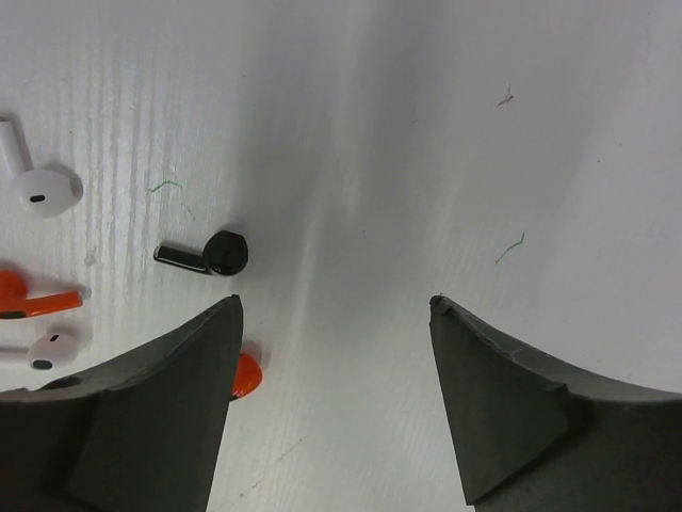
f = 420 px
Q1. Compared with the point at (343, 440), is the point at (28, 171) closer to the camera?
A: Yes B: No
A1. A

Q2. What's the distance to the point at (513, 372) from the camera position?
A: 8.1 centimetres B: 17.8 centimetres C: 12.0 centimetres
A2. A

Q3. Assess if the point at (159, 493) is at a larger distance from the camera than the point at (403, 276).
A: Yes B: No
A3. B

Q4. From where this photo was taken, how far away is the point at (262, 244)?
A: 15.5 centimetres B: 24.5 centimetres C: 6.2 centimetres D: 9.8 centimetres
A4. A

